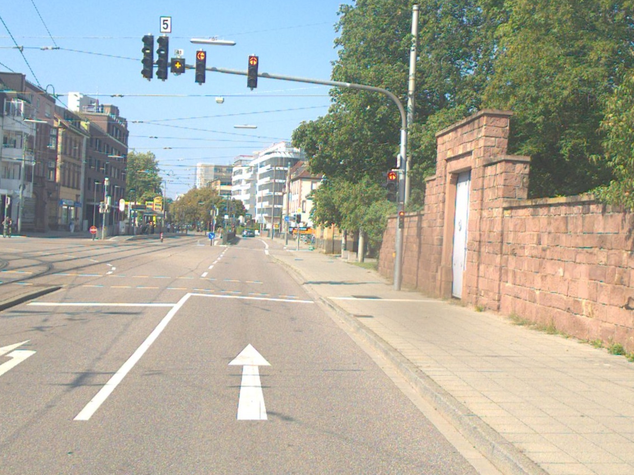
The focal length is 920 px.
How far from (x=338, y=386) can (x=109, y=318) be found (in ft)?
22.6

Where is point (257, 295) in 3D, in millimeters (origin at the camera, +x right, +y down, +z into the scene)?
(-1364, 1278, 21099)

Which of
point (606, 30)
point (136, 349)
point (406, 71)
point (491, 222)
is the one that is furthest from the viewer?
point (406, 71)

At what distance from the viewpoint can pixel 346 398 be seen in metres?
8.55

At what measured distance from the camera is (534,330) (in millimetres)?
13927

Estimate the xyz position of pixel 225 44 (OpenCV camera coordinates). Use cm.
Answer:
(-347, -699, 3481)

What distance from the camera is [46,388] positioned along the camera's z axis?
8.75 meters

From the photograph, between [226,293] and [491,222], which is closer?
[491,222]

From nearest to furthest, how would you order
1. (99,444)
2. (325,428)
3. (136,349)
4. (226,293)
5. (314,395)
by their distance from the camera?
(99,444)
(325,428)
(314,395)
(136,349)
(226,293)

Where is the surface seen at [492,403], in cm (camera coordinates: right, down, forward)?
(149, 134, 779)

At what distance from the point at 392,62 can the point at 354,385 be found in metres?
31.1

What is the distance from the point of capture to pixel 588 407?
24.9 ft

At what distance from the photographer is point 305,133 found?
3845 cm

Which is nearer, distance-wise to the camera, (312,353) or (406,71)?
(312,353)

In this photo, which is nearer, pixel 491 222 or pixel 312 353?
pixel 312 353

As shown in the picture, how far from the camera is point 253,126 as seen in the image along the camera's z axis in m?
68.4

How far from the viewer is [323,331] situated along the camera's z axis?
14341 mm

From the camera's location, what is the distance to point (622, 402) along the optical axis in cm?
792

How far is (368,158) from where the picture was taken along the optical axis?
38859 millimetres

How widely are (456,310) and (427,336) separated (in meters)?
4.69

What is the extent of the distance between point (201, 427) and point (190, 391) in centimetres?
157

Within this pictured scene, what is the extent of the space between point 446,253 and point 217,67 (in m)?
7.95

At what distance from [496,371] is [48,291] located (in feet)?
42.7
